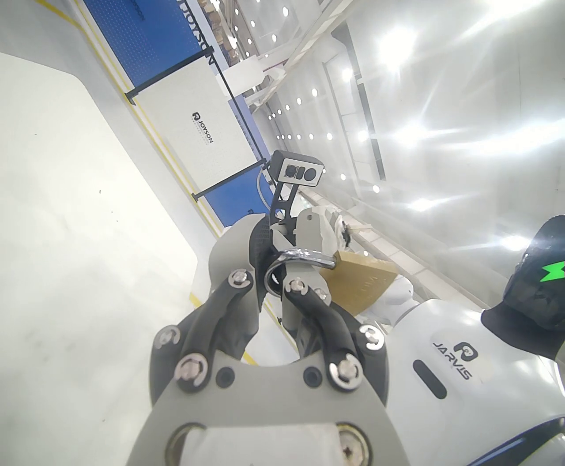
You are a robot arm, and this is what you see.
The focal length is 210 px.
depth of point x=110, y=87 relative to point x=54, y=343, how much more 1.97 m
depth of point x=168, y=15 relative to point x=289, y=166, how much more 1.90 m
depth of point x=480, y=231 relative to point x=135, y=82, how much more 1.49 m
